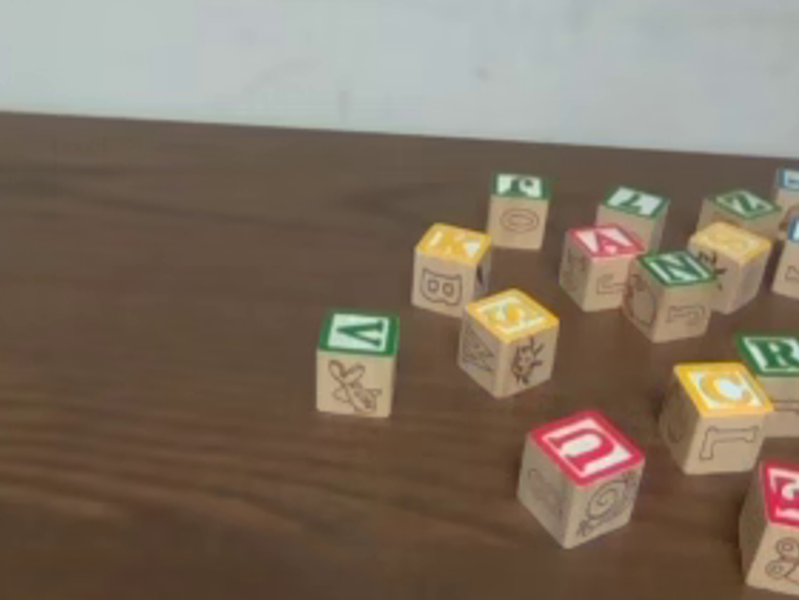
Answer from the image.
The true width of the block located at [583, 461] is 0.04 m.
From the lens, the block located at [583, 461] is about 0.31 m away.
